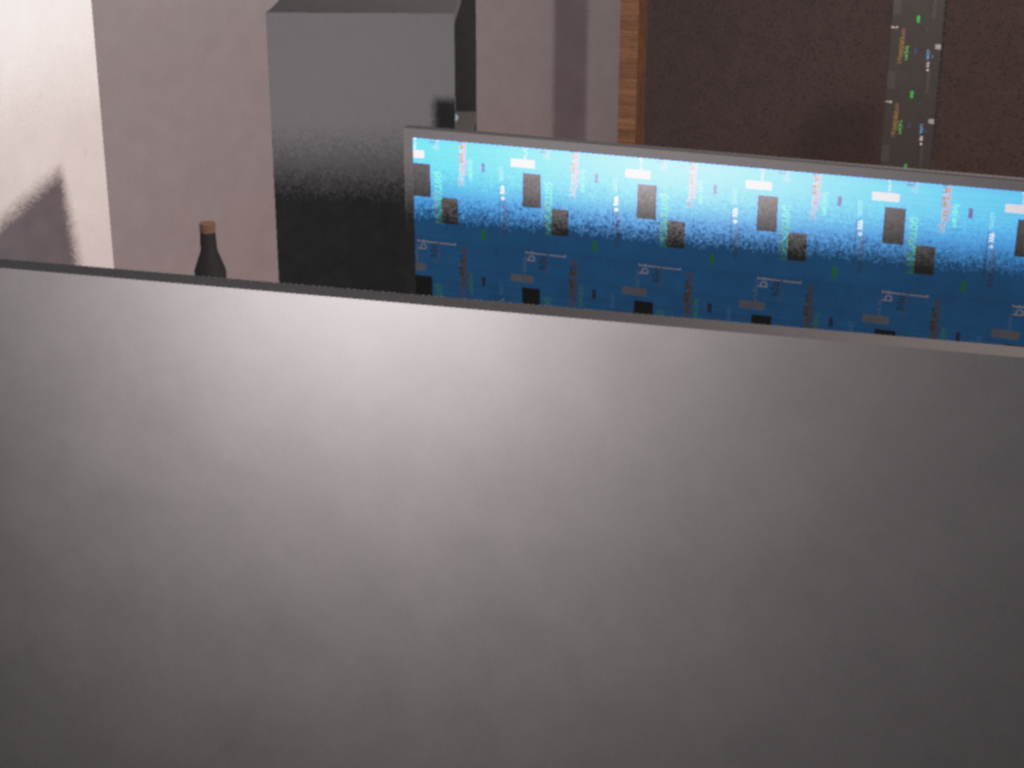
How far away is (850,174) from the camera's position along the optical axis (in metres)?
1.329

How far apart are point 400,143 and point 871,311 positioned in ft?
1.532

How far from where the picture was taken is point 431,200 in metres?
1.466

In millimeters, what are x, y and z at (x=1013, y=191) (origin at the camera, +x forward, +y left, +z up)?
(1288, -381, 146)

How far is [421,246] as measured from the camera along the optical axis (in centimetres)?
148.5

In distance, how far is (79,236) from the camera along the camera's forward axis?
221.2 cm

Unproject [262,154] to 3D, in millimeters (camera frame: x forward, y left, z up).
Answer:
(4773, 703, 646)

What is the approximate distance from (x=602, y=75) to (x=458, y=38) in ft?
12.774

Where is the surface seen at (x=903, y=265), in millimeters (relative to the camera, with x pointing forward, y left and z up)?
(1337, -309, 93)

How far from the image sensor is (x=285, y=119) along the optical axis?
5.086 ft

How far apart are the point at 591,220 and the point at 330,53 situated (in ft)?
0.988

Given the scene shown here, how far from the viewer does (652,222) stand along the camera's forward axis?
4.595ft

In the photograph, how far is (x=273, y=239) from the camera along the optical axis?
16.014ft

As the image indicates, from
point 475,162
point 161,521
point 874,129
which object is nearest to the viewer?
point 161,521

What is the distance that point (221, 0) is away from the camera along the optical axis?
4.535m

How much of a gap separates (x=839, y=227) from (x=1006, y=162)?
13.163 ft

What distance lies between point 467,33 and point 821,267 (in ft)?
2.618

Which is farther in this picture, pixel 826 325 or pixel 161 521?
pixel 826 325

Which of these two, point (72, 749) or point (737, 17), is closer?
point (72, 749)

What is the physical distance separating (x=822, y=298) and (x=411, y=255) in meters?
0.363

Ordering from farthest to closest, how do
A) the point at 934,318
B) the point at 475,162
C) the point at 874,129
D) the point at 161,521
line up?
1. the point at 874,129
2. the point at 475,162
3. the point at 934,318
4. the point at 161,521

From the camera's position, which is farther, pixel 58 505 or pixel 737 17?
pixel 737 17

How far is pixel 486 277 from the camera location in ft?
4.830
